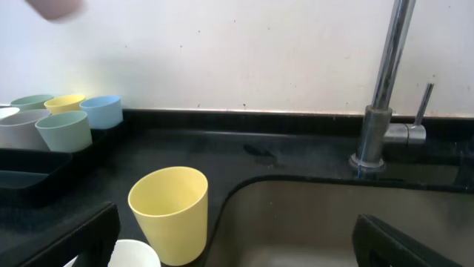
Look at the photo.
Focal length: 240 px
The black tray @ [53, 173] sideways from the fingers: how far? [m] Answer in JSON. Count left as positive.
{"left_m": 0.269}
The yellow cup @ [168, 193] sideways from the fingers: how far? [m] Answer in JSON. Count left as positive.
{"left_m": 0.080}
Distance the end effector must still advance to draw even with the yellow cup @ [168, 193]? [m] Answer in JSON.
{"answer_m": 0.141}
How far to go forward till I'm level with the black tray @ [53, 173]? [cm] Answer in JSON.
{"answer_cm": 20.7}
